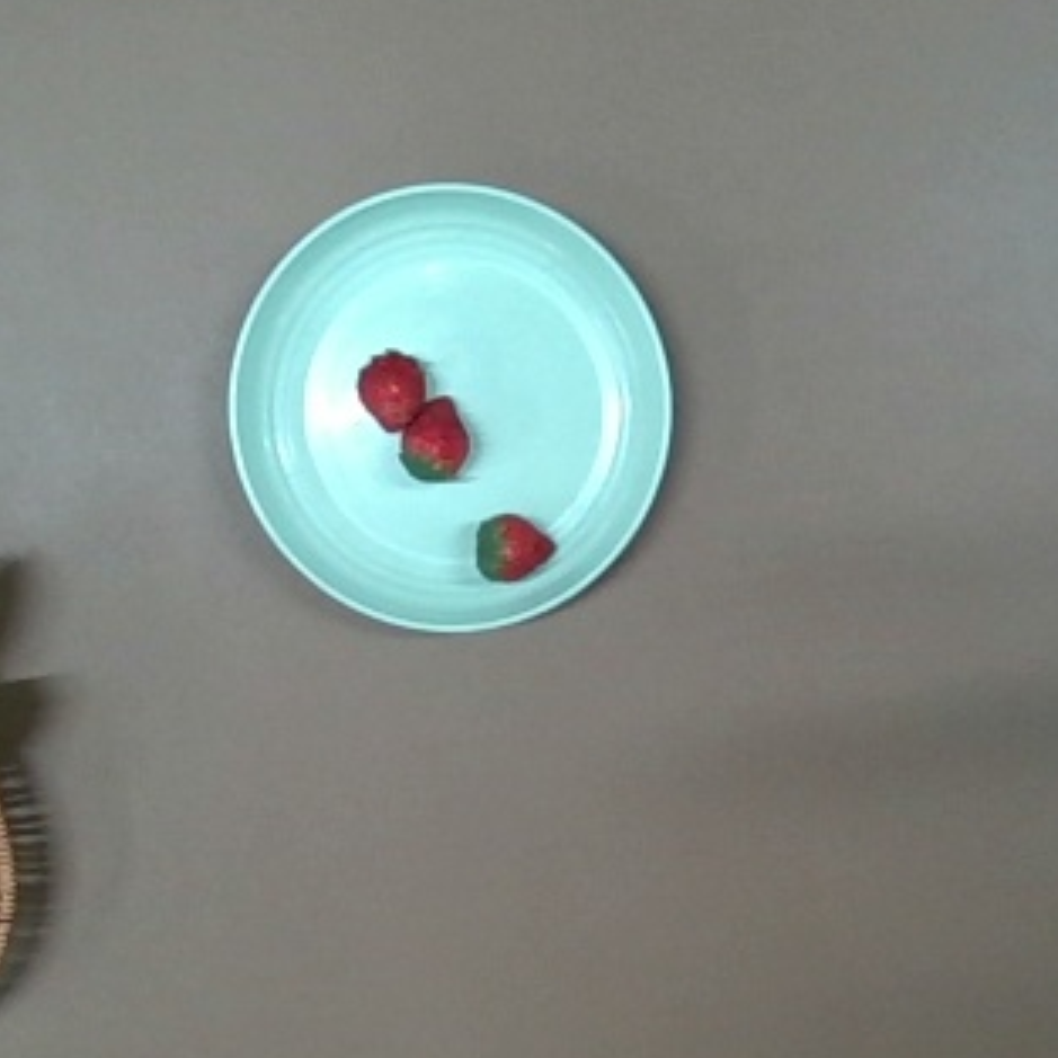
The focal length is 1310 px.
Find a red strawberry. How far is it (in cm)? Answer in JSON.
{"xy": [515, 549], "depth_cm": 59.4}
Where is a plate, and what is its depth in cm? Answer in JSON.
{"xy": [471, 278], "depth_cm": 59.7}
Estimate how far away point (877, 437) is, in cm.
61.6
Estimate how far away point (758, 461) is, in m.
0.617
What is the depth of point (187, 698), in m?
0.632
